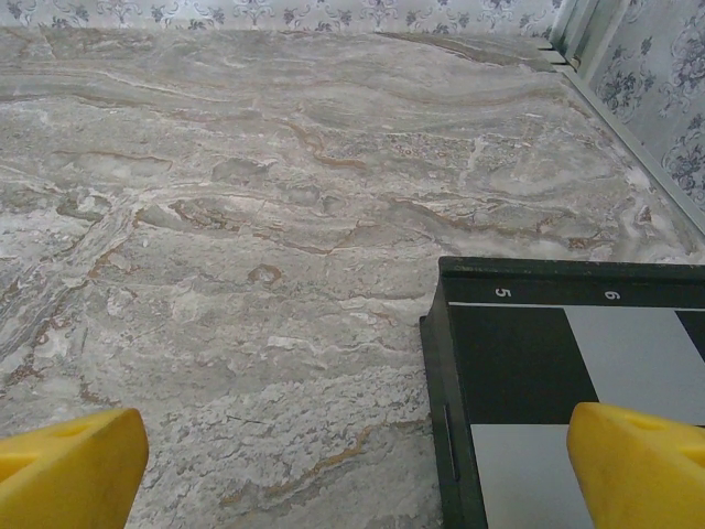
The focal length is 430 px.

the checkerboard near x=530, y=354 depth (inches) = 5
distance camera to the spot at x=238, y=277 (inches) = 8
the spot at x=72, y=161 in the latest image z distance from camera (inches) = 9
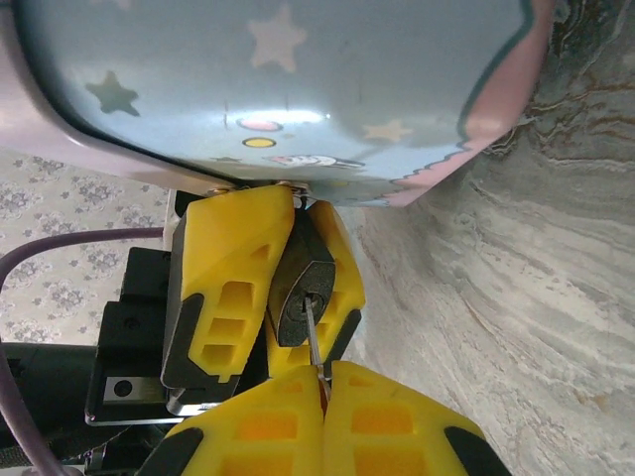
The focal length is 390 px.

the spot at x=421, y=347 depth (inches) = 9
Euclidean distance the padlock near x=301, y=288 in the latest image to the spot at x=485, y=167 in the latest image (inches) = 4
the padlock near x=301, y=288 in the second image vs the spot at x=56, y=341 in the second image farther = spot at x=56, y=341 in the second image
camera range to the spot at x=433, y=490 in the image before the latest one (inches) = 6
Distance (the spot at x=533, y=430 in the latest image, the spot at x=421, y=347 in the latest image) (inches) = 4
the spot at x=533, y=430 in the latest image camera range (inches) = 6
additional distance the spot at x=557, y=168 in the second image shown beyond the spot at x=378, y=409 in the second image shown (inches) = 2
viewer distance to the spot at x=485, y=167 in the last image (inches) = 6
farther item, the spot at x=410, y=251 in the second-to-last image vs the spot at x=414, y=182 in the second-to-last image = spot at x=414, y=182 in the second-to-last image
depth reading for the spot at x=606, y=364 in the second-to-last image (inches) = 5
